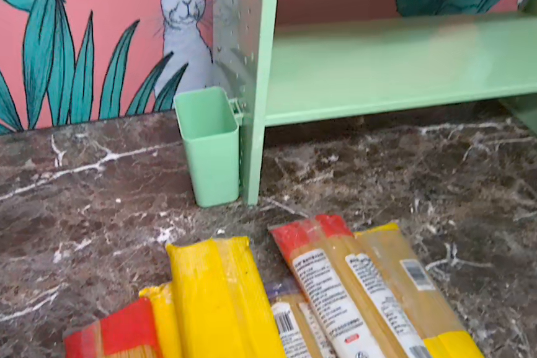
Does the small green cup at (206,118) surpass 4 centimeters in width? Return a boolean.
True
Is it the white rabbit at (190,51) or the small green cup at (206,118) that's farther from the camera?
Of the white rabbit at (190,51) and the small green cup at (206,118), the more remote from the camera is the white rabbit.
